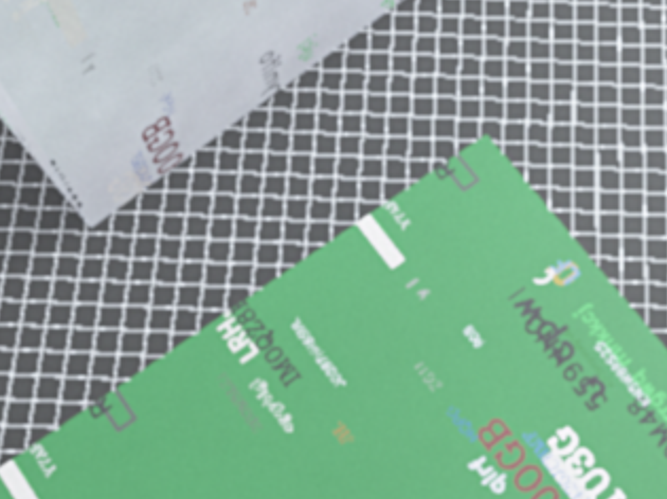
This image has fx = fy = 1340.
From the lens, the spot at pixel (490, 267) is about 44.8 centimetres away.
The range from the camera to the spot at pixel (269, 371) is 44.0 centimetres.
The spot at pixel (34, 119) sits 41.2 centimetres from the camera.
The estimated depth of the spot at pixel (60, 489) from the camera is 43.1 centimetres.
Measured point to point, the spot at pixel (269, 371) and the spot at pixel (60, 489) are 7.4 centimetres apart.
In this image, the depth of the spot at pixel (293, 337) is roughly 44.4 centimetres.
